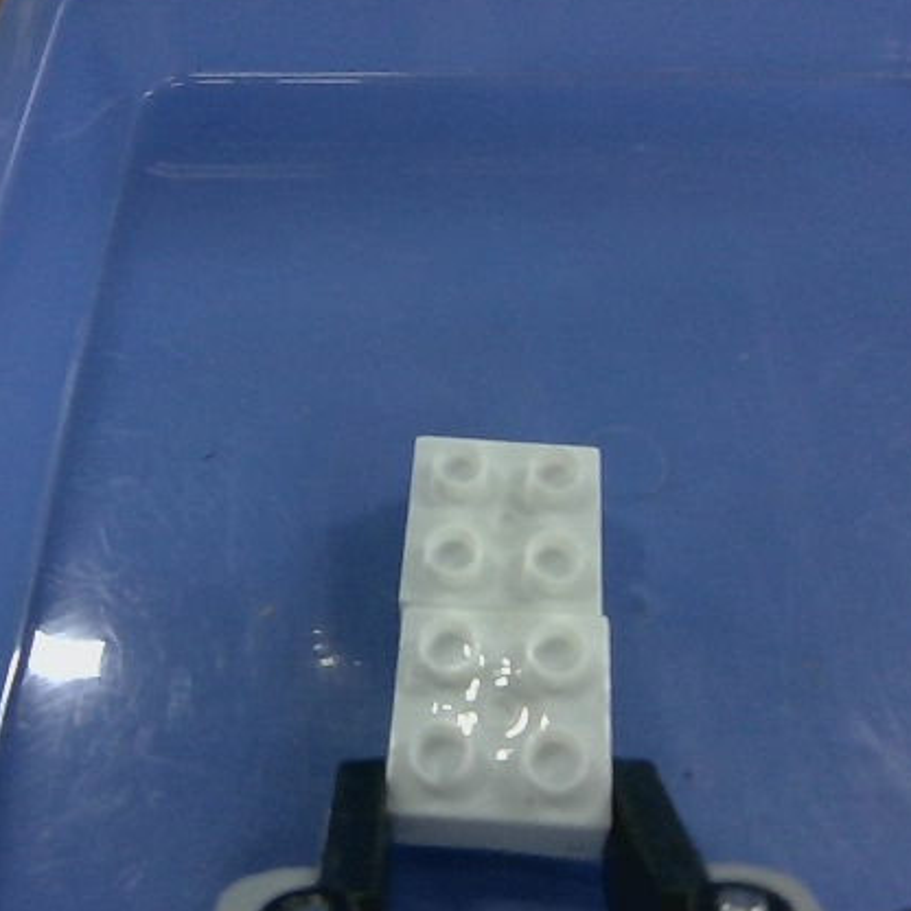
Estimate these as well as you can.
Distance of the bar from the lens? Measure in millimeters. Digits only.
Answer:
153
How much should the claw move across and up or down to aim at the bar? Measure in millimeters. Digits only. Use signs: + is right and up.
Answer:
(+1, +33)
